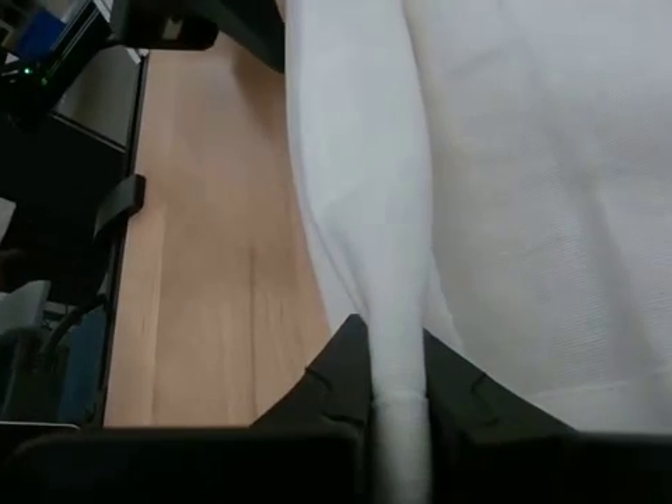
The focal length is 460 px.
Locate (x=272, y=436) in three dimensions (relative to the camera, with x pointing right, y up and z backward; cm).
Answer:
(-0.5, -1.4, -3.5)

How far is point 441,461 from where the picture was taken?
2.67 inches

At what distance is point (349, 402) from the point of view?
0.209 feet

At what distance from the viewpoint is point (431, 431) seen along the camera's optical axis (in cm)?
7.2

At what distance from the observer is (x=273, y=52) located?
0.191 m

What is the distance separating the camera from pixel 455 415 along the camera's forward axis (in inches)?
2.44

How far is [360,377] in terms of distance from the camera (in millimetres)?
72

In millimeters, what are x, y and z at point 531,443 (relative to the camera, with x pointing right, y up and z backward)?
(19, -19, -43)

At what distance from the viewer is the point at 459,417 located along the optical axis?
61 mm

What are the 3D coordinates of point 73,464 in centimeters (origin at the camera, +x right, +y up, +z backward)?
(-2.0, -1.6, -3.5)

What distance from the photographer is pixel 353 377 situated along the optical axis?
72 mm

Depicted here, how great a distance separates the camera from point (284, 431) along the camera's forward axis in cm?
3.5
